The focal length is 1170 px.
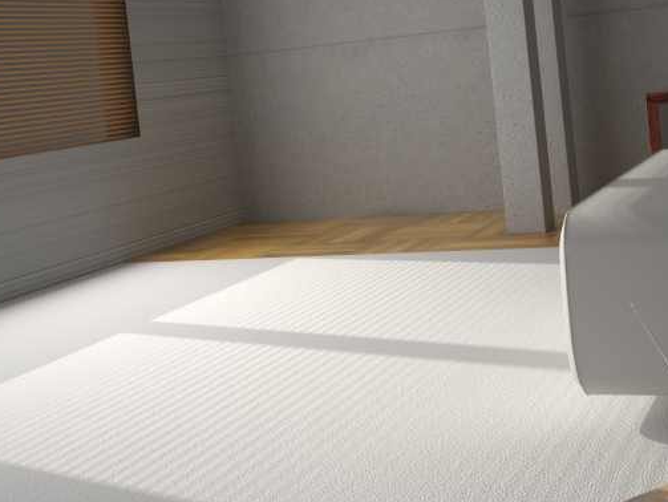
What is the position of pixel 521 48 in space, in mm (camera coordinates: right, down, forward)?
(936, -1008, 5772)

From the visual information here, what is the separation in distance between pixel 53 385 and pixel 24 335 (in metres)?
0.95

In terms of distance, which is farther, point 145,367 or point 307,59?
point 307,59

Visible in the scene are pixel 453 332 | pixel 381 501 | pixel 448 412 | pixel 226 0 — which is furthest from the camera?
pixel 226 0

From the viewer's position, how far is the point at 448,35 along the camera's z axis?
6.90 m

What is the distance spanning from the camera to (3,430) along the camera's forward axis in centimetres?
342

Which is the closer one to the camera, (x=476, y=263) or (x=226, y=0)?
(x=476, y=263)

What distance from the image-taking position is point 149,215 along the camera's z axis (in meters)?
6.71

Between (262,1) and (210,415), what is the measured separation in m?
4.52

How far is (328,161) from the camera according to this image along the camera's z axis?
738 centimetres

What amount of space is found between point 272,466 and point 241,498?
198 mm

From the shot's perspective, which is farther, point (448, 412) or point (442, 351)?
point (442, 351)

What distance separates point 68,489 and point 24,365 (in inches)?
56.9

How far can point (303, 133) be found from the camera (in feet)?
24.3

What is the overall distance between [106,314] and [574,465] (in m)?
2.83

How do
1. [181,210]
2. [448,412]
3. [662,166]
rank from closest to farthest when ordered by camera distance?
[448,412] → [662,166] → [181,210]

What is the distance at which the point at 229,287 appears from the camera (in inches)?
210

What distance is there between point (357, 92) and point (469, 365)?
154 inches

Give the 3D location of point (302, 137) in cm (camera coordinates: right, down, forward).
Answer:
(-20, -72, 742)

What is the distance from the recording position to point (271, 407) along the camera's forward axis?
11.0 ft

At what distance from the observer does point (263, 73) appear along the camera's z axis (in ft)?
24.5

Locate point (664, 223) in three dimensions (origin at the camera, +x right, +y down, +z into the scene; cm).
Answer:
(75, -6, 267)

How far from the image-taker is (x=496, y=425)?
2957mm
